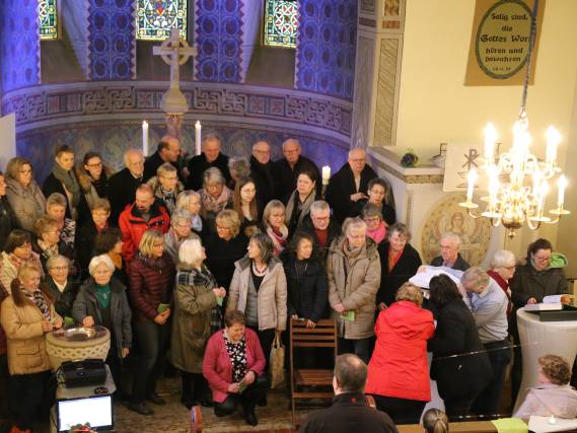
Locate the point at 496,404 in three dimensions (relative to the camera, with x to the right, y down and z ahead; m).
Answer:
(1.62, 1.46, 7.72)

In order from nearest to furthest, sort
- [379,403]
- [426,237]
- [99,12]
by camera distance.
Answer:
[379,403] → [426,237] → [99,12]

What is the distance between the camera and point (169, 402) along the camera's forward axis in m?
7.97

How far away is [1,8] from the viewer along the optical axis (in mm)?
11079

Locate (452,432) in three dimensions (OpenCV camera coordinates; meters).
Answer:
(0.98, 1.28, 5.89)

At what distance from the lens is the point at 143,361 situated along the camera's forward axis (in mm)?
7663

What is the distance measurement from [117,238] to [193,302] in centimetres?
75

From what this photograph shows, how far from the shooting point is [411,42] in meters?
9.65

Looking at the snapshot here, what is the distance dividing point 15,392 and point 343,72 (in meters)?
6.79

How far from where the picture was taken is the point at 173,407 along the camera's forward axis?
789 cm

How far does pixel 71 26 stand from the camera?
1279 centimetres

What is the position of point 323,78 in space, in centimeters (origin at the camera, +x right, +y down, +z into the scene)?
(46, -179, 1287)

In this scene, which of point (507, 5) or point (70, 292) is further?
point (507, 5)

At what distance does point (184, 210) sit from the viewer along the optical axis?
25.5 feet

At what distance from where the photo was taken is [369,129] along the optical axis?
987 cm

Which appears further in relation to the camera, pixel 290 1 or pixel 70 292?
pixel 290 1

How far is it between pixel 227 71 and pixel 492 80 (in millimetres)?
4742

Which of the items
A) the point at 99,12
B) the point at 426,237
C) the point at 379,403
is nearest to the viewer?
the point at 379,403

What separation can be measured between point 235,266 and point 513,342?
2504mm

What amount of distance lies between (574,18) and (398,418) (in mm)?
4910

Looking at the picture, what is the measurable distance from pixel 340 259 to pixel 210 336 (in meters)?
1.19

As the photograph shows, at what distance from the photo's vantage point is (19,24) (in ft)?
38.0

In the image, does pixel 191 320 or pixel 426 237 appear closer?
pixel 191 320
